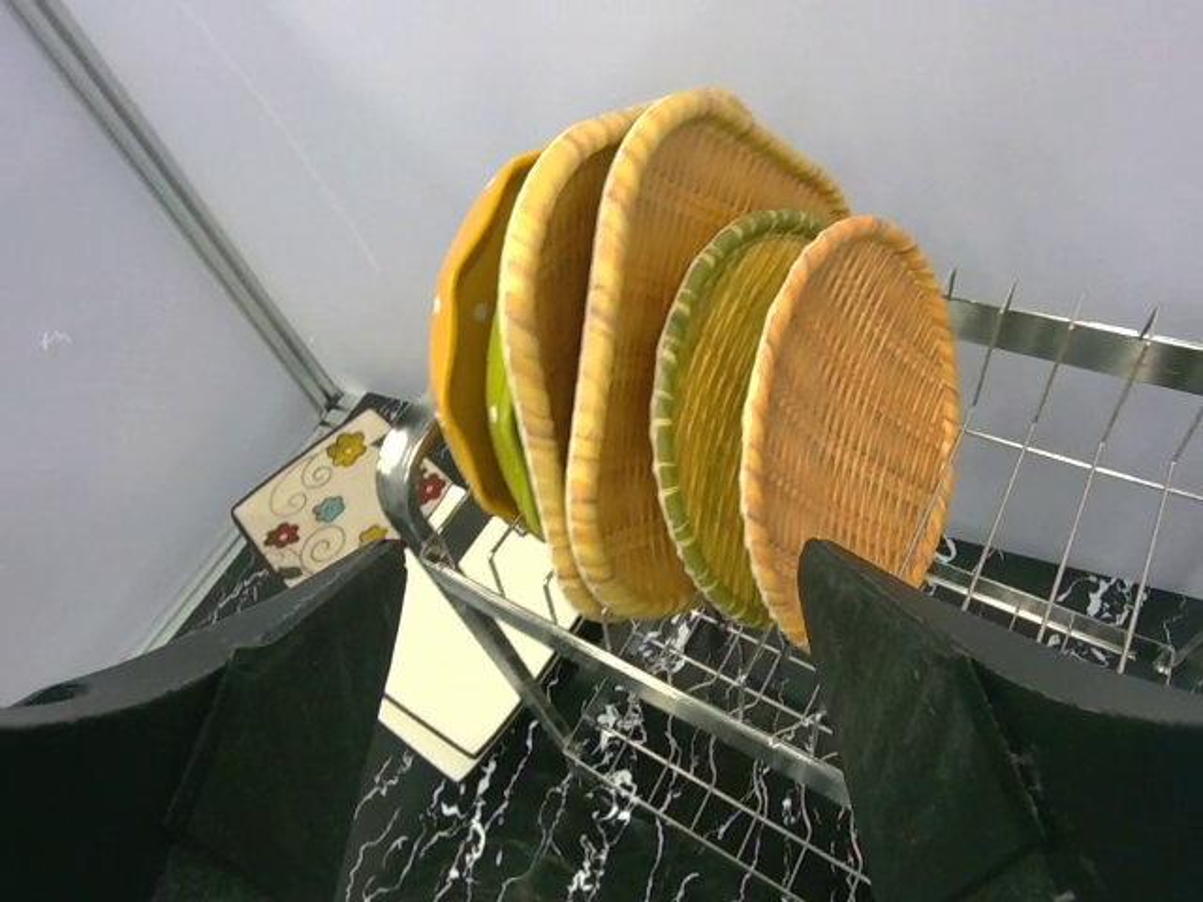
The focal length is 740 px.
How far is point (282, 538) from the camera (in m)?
0.82
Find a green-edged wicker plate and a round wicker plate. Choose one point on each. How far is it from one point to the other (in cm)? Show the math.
Green-edged wicker plate: at (734, 280), depth ≈ 29.0 cm
Round wicker plate: at (850, 412), depth ≈ 31.4 cm
Gap in the image plane ≈ 7.4 cm
Depth gap = 31.4 - 29.0 = 2.4 cm
Distance = √(gap in the image plane² + depth gap²) = √(7.4² + 2.4²) = 7.8 cm
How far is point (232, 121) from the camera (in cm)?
65.3
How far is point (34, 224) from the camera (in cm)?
67.1
